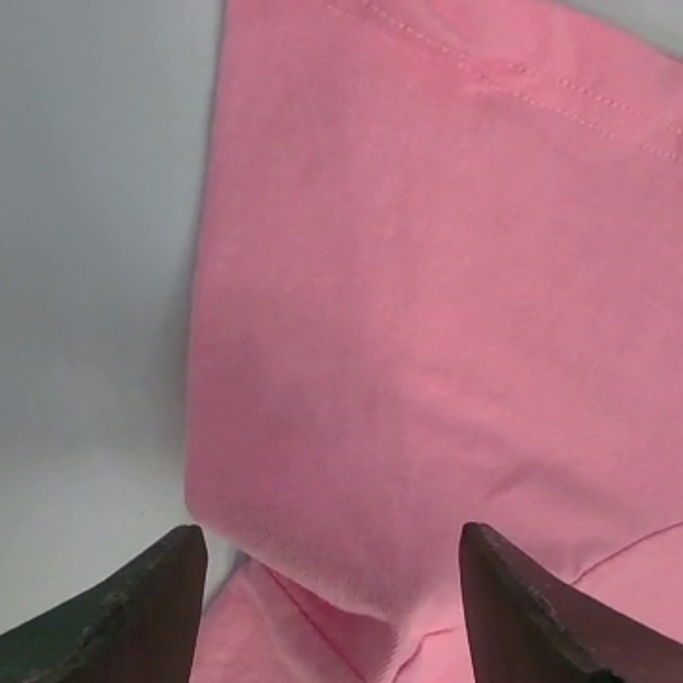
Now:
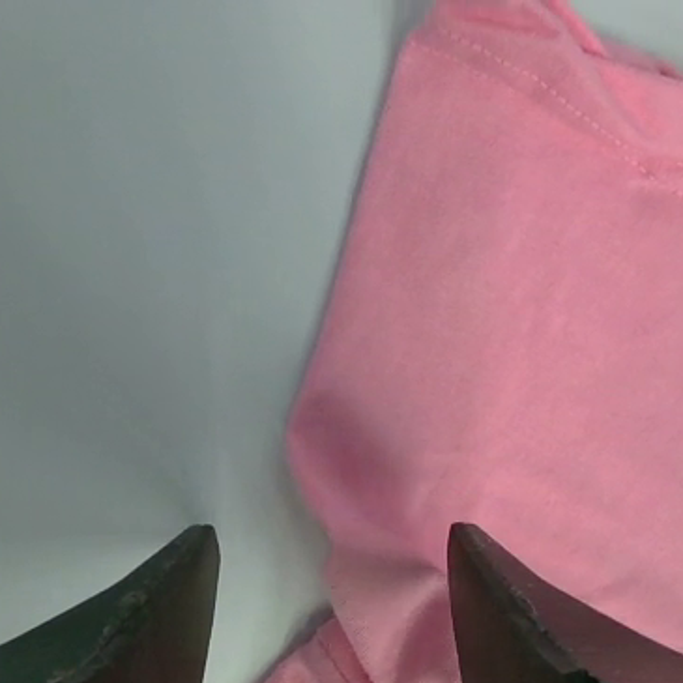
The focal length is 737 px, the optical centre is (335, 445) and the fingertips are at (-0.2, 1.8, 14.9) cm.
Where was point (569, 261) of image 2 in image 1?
[421, 166]
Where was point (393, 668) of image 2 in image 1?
[321, 567]
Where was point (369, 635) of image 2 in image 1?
[296, 541]
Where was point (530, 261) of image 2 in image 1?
[384, 170]
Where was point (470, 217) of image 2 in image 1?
[320, 134]
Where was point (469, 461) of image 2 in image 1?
[357, 364]
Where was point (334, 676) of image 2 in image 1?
[271, 584]
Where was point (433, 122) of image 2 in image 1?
[271, 48]
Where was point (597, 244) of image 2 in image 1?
[445, 148]
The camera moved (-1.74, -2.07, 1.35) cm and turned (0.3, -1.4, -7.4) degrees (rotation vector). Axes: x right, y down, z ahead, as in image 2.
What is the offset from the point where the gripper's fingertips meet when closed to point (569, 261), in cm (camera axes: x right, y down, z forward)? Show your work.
Same point in image 1: (421, 166)
Lens distortion: small
Without the rotation = (421, 166) rotated by (-0.3, 1.4, 7.4) degrees = (474, 184)
Disparity in x = 474 - 569 = -95 px
Pixels from centre = 474 - 335 = 139 px
Depth = (focal length * move right - pixels from centre * move ahead) / disparity = (737 * (-1.74) - 139 * 1.35) / (-95) = (-1282.38 - 187.65) / (-95) = -1470.03 / (-95) = 15.5 cm
Right of the camera = (x - centre x) * depth / focal length = (569 - 335) * 15.5 / 737 = 4.9 cm
Down from the camera = (y - centre y) * depth / focal length = (261 - 445) * 15.5 / 737 = -3.9 cm
Offset = (right, down, depth) - fingertips = (4.9, -3.9, 15.5) - (-0.2, 1.8, 14.9) = (5.1, -5.7, 0.6) cm
Would the fingertips close on that exact spot? no
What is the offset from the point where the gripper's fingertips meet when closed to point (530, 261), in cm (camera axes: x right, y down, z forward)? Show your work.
Same point in image 1: (384, 170)
Lens distortion: small
Without the rotation = (384, 170) rotated by (-0.3, 1.4, 7.4) degrees = (437, 183)
Disparity in x = 437 - 530 = -93 px
Pixels from centre = 437 - 335 = 102 px
Depth = (focal length * move right - pixels from centre * move ahead) / disparity = (737 * (-1.74) - 102 * 1.35) / (-93) = (-1282.38 - 137.7) / (-93) = -1420.08 / (-93) = 15.3 cm
Right of the camera = (x - centre x) * depth / focal length = (530 - 335) * 15.3 / 737 = 4.0 cm
Down from the camera = (y - centre y) * depth / focal length = (261 - 445) * 15.3 / 737 = -3.8 cm
Offset = (right, down, depth) - fingertips = (4.0, -3.8, 15.3) - (-0.2, 1.8, 14.9) = (4.2, -5.6, 0.4) cm
Would the fingertips close on that exact spot? no
